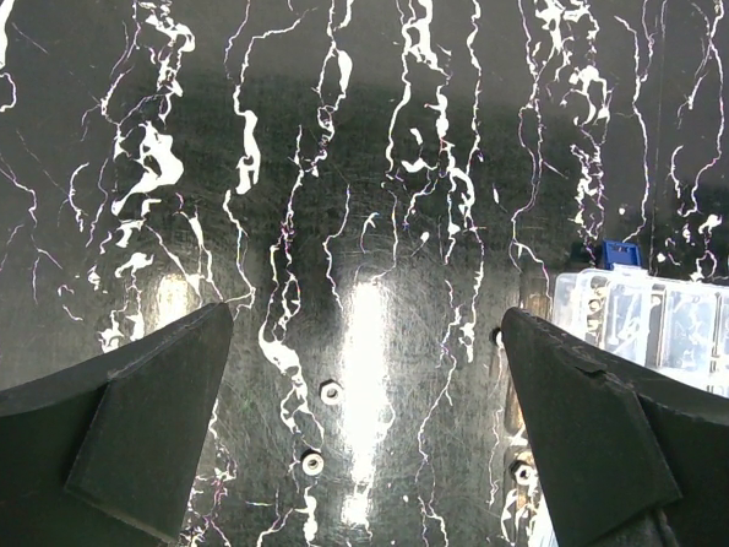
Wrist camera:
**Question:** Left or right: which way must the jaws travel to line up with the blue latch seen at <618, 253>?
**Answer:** right

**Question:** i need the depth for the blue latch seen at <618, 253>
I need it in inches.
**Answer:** 13.1

